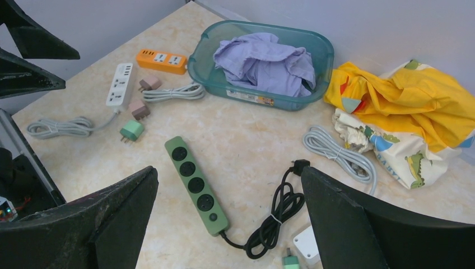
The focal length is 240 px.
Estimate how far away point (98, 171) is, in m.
0.595
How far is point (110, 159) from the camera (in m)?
0.609
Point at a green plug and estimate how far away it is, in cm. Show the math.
Position in the image: (133, 130)
Edge pixels: (124, 125), (137, 138)
Apparent size = √((137 - 124)² + (138 - 125)²) = 18 px
Real size ≈ 4.7 cm
Depth = focal length · real size / apparent size = 240 · 4.7 / 18 = 62.7 cm
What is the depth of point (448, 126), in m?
0.446
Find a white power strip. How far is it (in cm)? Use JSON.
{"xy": [119, 95], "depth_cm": 66.9}
